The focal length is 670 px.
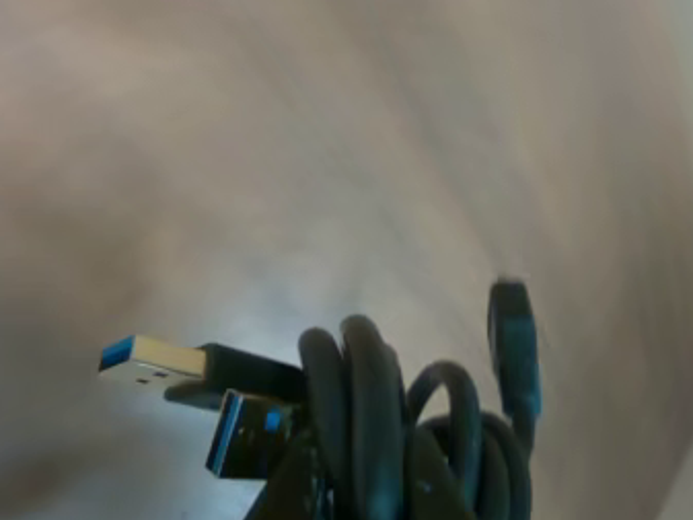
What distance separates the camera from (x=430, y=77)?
0.30 metres

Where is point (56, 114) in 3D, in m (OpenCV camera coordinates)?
(-0.083, -0.042, 0.192)

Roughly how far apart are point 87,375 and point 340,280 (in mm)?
114

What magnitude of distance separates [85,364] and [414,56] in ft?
0.60

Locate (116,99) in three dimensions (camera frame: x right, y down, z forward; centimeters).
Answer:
(-7.0, -4.9, 20.3)

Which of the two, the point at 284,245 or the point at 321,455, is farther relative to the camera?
the point at 284,245

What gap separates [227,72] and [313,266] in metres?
0.09

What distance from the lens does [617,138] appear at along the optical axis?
455mm

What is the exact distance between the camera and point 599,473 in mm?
609

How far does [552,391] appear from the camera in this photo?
487 mm

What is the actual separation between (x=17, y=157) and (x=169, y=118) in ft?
0.16

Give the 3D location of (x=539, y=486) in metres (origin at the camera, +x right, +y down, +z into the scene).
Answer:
(0.149, 0.174, 0.518)

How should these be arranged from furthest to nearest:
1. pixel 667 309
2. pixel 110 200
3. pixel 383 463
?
1. pixel 667 309
2. pixel 110 200
3. pixel 383 463

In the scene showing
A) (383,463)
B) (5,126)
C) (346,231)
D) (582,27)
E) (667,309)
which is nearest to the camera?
(383,463)

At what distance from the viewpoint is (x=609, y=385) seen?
1.878 feet

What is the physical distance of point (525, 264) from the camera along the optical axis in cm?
41.0

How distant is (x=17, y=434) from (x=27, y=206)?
73mm

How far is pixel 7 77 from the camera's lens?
0.18m

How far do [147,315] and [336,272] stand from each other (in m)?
0.09

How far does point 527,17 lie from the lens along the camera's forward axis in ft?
1.12

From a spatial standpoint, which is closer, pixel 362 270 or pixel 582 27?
pixel 362 270

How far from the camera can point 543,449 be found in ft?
1.66

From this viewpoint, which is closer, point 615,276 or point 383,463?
point 383,463
